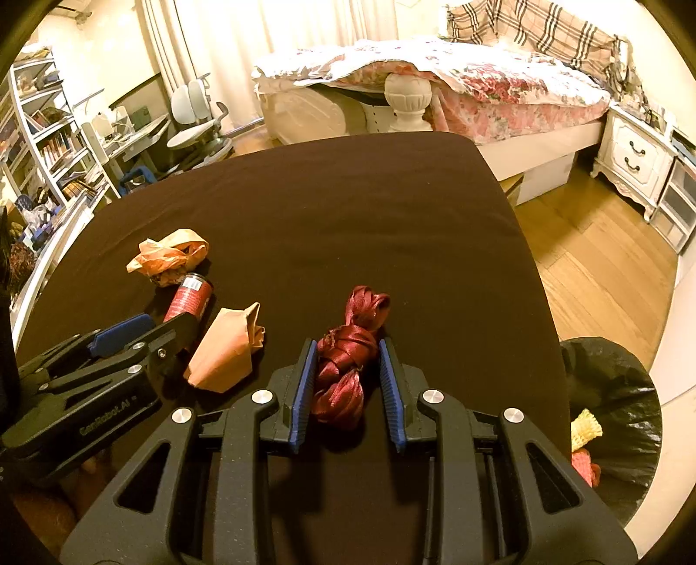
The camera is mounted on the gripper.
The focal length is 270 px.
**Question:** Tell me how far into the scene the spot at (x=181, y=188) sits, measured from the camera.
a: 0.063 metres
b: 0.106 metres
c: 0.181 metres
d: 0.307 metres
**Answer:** d

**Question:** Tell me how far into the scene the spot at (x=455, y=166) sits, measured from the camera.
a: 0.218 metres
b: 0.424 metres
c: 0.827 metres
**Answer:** a

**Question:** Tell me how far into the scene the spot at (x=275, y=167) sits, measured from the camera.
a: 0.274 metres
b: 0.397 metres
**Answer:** a

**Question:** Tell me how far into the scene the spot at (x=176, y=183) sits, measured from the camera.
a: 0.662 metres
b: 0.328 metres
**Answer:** b

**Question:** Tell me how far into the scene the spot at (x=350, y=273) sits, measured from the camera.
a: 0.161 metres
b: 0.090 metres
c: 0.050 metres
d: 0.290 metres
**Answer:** a

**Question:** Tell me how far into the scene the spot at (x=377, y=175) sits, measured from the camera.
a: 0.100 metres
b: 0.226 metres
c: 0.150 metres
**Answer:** b

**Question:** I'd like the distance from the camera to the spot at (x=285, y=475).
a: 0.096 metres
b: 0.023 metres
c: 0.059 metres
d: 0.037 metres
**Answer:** a

